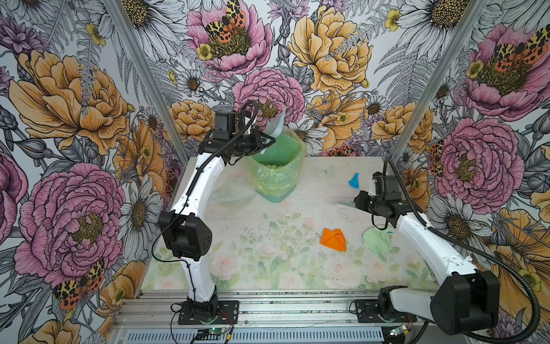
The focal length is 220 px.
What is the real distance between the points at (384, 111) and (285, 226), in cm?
72.5
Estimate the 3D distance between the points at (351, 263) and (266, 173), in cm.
49.1
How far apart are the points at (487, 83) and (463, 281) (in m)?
0.677
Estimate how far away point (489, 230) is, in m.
0.714
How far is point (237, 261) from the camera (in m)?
0.864
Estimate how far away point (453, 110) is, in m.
0.853
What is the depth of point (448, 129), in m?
0.881
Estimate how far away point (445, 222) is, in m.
0.897
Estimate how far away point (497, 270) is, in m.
0.689
